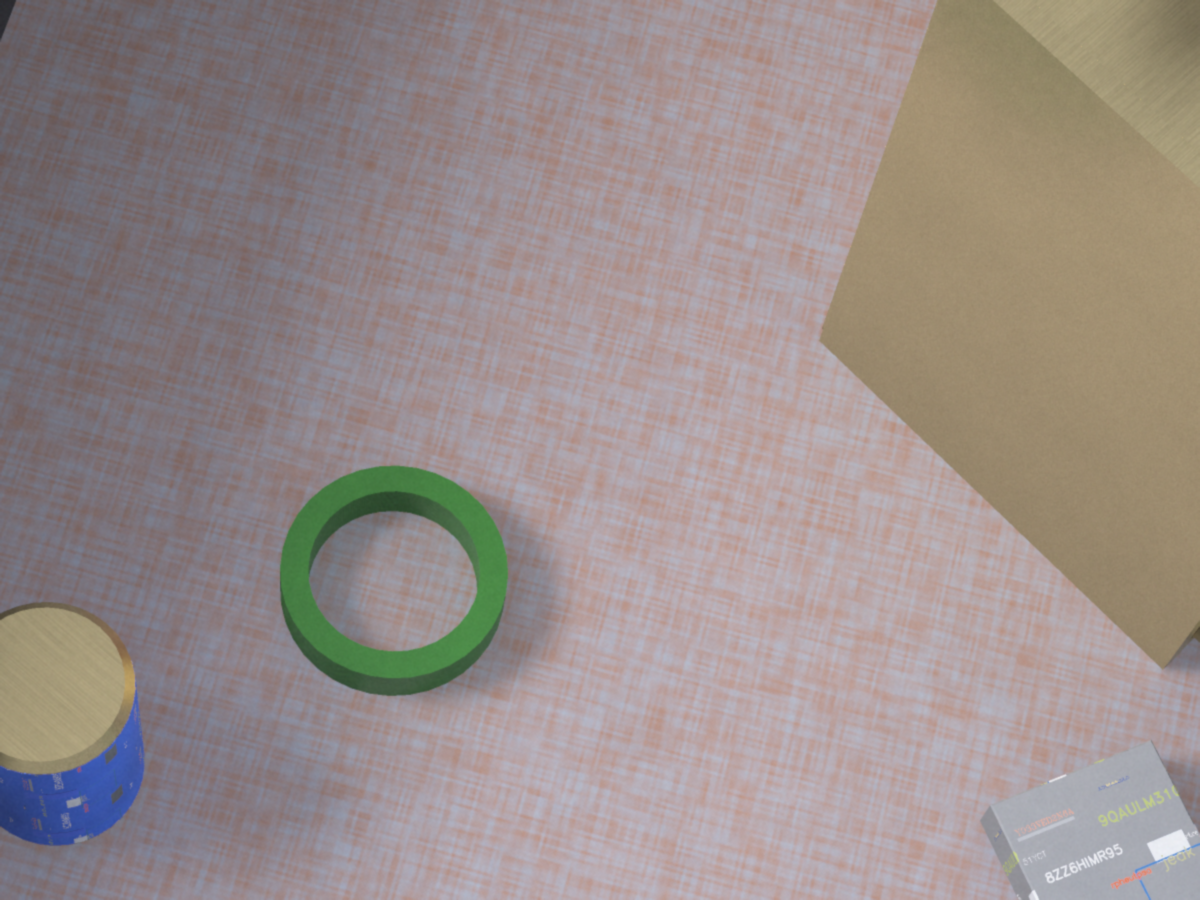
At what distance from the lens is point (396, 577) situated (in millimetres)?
1493

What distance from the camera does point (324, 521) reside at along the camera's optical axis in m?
1.475

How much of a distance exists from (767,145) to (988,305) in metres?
0.225

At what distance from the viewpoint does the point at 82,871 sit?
4.683 ft

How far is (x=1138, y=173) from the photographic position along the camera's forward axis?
4.093 ft

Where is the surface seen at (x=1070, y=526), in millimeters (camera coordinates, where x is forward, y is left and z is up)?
(1485, -211, -34)

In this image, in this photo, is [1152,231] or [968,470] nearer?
[1152,231]

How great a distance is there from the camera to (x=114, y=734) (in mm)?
1341

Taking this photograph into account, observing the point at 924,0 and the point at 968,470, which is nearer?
the point at 968,470

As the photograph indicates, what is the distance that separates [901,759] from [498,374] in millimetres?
257

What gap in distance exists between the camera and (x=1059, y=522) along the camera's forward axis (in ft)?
4.891

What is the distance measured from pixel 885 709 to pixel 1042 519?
0.369ft

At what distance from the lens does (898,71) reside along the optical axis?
162.0 centimetres

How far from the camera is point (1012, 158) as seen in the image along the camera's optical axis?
131.2cm

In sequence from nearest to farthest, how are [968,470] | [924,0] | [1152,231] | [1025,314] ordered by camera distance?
[1152,231] < [1025,314] < [968,470] < [924,0]

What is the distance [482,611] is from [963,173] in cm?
29.5

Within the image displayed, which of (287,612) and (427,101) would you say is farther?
(427,101)

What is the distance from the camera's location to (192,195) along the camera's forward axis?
1.560m

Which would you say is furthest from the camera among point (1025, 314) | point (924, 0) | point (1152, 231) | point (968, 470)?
point (924, 0)

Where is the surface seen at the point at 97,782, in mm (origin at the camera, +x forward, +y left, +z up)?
(1367, 207, -137)

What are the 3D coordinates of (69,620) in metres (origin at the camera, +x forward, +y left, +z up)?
(1.356, 0.217, -0.070)

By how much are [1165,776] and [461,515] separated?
0.332m

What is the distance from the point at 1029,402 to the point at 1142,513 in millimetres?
68
